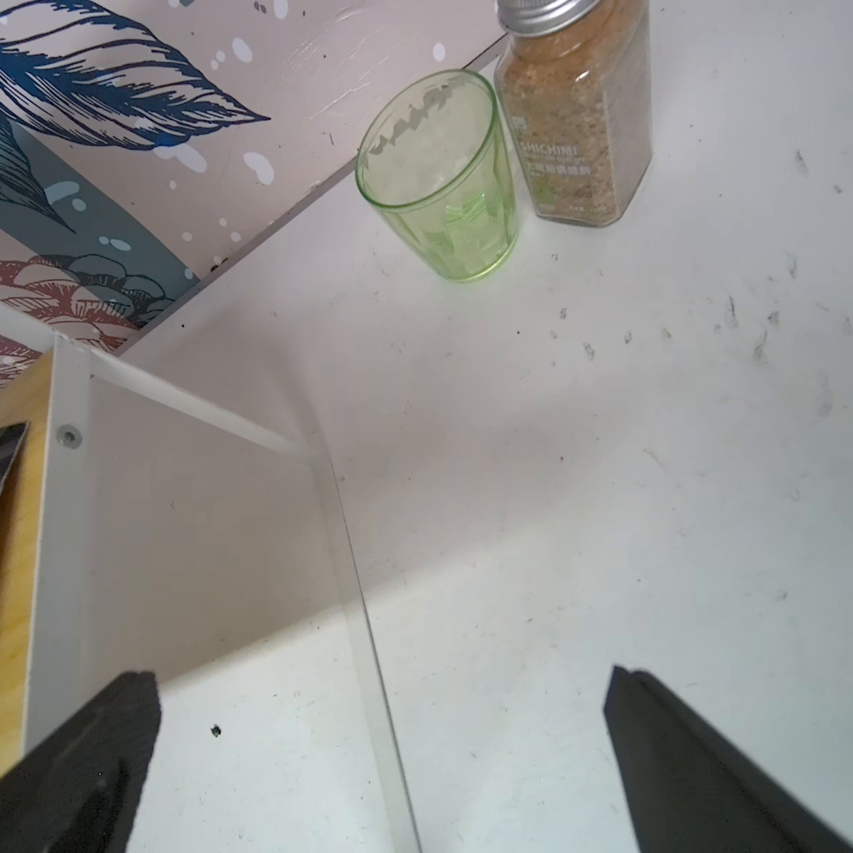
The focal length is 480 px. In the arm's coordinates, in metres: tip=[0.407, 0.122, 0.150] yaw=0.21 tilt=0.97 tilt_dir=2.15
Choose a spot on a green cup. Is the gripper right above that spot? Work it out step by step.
Green cup: pixel (417, 131)
Spot straight below the gripper: (532, 671)
Error right in the image ~ -0.015 m
Error up in the image ~ 0.245 m
Image right, in the arm's axes = (cos(yaw), sin(yaw)) = (cos(0.21), sin(0.21)) = (0.978, 0.208)
Image up, in the arm's axes = (-sin(yaw), cos(yaw)) = (-0.208, 0.978)
Move = error right * image right + error up * image up = -0.015 * (0.978, 0.208) + 0.245 * (-0.208, 0.978) = (-0.066, 0.236) m
New position = tip + move = (0.407, 0.122) + (-0.066, 0.236) = (0.341, 0.358) m
Distance to move = sqrt((-0.066)**2 + 0.236**2) = 0.245 m
Lined up (within 0.02 m)? 0.245 >= 0.02, so no
